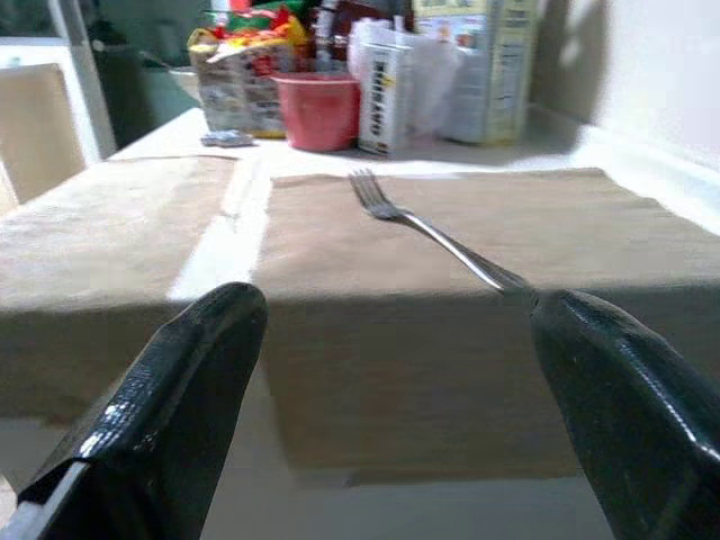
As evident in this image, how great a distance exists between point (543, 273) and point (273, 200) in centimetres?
23.4

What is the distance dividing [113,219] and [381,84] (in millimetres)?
315

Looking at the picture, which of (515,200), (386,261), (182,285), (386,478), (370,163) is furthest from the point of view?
(370,163)

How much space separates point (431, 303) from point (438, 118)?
14.64 inches

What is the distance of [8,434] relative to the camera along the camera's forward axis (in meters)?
0.292

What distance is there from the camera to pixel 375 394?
297 mm

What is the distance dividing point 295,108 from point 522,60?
0.930 ft

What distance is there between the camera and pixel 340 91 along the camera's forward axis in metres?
0.524

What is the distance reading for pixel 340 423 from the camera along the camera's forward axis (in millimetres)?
308

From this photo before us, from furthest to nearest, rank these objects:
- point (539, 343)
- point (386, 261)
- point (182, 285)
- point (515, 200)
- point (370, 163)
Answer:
point (370, 163) > point (515, 200) > point (386, 261) > point (182, 285) > point (539, 343)

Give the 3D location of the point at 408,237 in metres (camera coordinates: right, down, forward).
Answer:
(0.033, -0.024, 0.328)

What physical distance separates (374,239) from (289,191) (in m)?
0.133

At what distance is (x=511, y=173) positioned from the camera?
1.524 feet

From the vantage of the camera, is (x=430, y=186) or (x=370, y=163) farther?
(x=370, y=163)

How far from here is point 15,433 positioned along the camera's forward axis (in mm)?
292

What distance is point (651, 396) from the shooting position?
0.064 meters

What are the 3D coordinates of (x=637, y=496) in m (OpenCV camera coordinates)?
(0.041, 0.034, 0.067)

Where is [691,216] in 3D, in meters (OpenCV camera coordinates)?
(0.261, -0.043, 0.355)

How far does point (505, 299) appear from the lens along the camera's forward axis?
268mm

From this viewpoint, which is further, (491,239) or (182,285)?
(491,239)

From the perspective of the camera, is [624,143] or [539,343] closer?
[539,343]

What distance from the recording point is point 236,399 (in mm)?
87

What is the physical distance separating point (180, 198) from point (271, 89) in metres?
0.268
